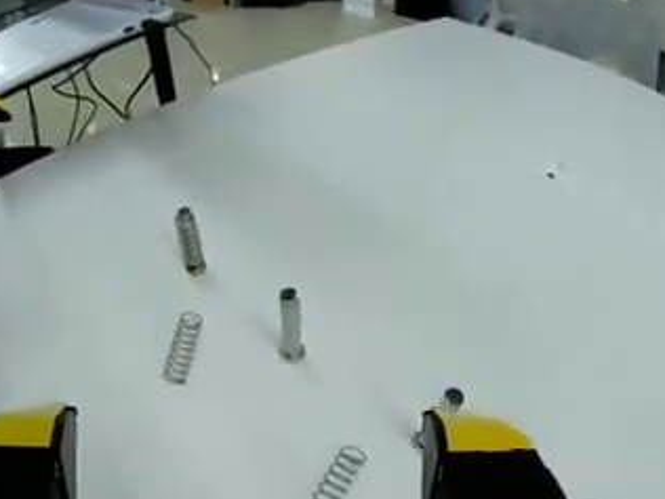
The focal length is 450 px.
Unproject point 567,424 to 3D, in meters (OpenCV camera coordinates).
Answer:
(0.161, 0.115, 0.251)

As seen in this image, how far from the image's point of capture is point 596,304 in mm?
329

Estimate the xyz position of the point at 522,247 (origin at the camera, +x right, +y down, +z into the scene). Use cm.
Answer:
(17.4, 0.0, 38.0)

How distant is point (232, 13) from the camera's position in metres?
4.274

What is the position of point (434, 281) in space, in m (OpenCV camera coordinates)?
(0.081, 0.025, 0.348)

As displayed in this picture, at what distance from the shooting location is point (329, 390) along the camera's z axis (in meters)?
0.274

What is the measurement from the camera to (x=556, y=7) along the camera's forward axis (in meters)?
1.011

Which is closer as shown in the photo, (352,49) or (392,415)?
(392,415)

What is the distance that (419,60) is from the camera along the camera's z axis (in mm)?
756

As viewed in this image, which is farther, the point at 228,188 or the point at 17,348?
the point at 228,188

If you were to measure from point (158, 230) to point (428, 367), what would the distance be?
261 millimetres

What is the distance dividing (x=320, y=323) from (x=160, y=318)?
11.7 cm

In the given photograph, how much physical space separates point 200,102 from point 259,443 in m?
0.512

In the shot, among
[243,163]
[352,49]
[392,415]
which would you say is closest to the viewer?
[392,415]

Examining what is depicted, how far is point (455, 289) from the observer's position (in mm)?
341

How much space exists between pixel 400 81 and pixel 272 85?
204mm

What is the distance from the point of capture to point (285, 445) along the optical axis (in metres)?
0.243

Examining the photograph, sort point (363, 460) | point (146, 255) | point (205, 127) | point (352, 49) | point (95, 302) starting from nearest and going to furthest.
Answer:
point (363, 460), point (95, 302), point (146, 255), point (205, 127), point (352, 49)

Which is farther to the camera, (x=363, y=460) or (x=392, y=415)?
(x=392, y=415)

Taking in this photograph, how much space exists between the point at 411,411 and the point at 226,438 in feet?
0.371

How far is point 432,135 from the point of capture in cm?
53.1

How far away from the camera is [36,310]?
30.2cm

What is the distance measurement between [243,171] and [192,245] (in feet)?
0.515
